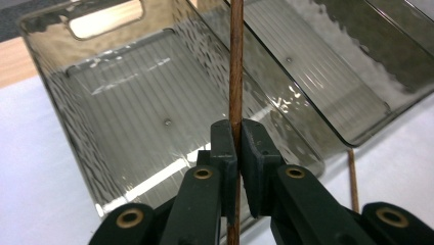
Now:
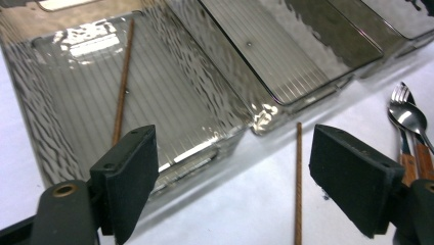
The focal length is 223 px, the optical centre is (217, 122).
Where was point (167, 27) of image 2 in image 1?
[207, 50]
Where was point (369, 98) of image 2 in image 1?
[421, 115]
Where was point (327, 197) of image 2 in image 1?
hidden
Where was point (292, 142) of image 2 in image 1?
[344, 170]
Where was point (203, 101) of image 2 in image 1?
hidden
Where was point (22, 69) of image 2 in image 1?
[69, 115]
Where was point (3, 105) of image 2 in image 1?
[46, 144]
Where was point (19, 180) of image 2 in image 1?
[72, 226]
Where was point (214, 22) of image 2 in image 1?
[264, 49]
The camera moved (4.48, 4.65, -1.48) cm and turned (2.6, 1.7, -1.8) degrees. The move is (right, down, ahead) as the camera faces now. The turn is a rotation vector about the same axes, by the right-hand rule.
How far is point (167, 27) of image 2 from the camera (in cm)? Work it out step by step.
Match in image 1: (207, 50)
Lens distortion: small
Corrected for the turn = (207, 50) rotated by (-2.6, -1.7, 1.8) degrees = (203, 61)
Shift in x = 203 − 167 = 36 px
Pixels from centre = 203 − 217 = -14 px
Depth = (focal length × move right − pixels from centre × move ahead) ÷ shift = (223 × 4.48 − (-14) × (-1.48)) ÷ 36 = (999.04 − 20.72) ÷ 36 = 978.32 ÷ 36 = 27.2 cm
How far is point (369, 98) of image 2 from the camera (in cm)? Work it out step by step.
Match in image 1: (421, 115)
Lens distortion: small
Corrected for the turn = (421, 115) rotated by (-2.6, -1.7, 1.8) degrees = (409, 131)
Shift in x = 409 − 369 = 40 px
Pixels from centre = 409 − 217 = 192 px
Depth = (focal length × move right − pixels from centre × move ahead) ÷ shift = (223 × 4.48 − 192 × (-1.48)) ÷ 40 = (999.04 − (-284.16)) ÷ 40 = 1283.2 ÷ 40 = 32.1 cm
